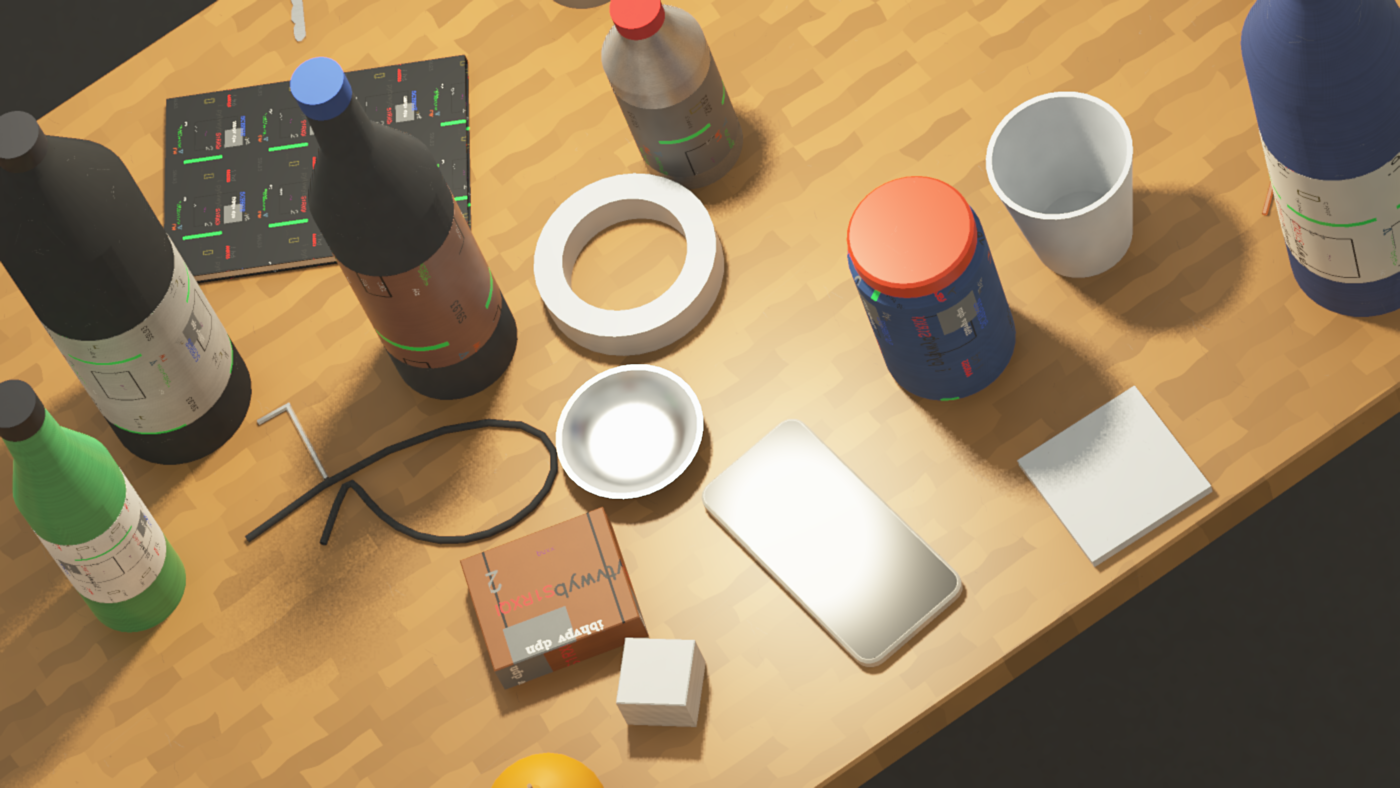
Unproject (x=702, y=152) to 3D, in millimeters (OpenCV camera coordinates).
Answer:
(1, -142, 3073)

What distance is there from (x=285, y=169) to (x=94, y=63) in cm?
97.6

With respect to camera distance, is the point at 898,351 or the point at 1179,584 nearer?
the point at 898,351

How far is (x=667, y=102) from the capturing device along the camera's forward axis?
302.0cm

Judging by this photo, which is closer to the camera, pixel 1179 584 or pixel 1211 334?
pixel 1211 334

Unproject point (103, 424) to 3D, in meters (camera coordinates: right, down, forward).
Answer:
(-0.357, 0.018, 3.115)

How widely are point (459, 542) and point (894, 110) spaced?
369 mm

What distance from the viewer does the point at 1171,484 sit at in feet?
9.63

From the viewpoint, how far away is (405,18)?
126.27 inches

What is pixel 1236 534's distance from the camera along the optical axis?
369.8 centimetres

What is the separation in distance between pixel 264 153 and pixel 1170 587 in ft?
2.76

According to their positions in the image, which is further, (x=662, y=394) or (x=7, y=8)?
(x=7, y=8)

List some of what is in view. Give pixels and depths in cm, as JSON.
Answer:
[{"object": "bottle", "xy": [116, 296], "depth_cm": 292.6}]

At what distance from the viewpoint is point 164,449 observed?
3.07 meters

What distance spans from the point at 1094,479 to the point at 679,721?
0.27 metres

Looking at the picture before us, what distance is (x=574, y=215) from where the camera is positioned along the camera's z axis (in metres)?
3.08

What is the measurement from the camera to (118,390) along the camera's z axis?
9.877ft

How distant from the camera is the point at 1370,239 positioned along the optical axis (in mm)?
2893
